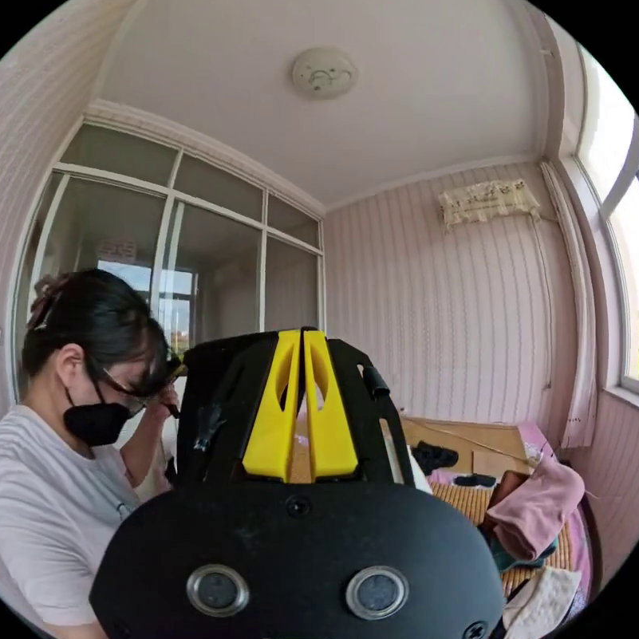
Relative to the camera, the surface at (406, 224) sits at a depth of 2.31m.
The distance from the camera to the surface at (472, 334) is 1.86m.
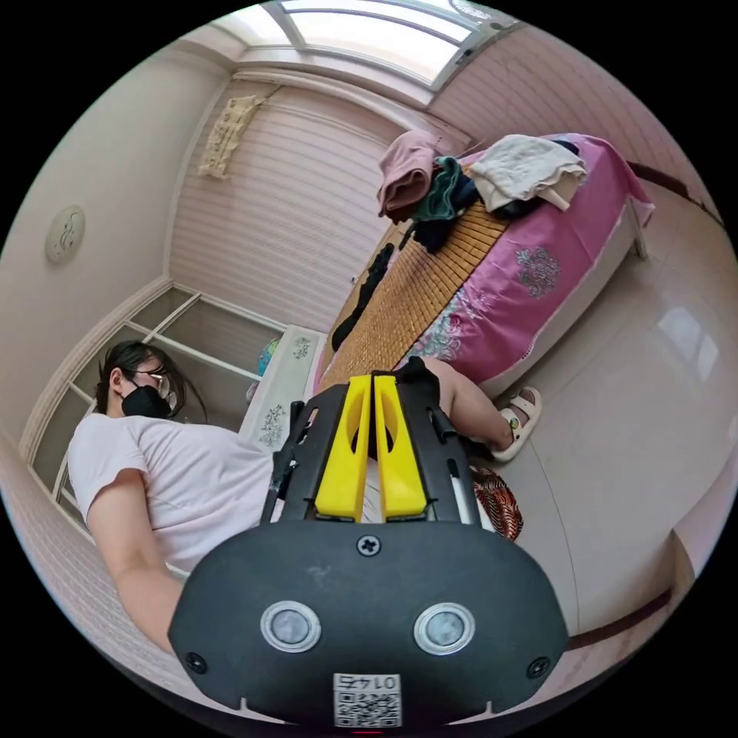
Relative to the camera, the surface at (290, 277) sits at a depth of 2.33m.
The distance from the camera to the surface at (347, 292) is 2.47m.
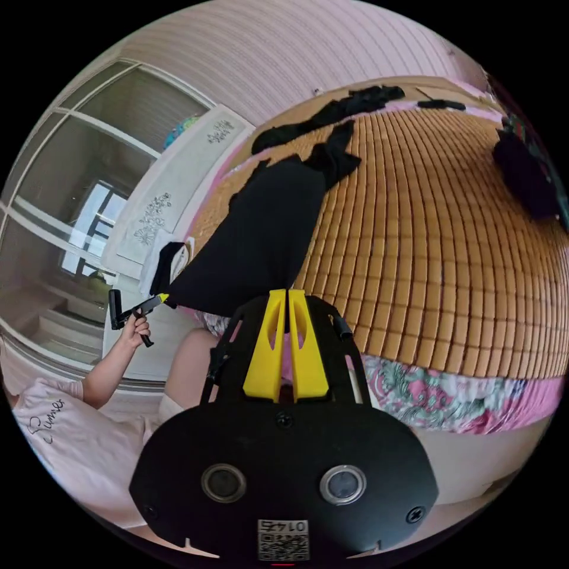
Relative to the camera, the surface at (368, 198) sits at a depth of 0.29m.
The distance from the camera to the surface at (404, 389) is 0.17m.
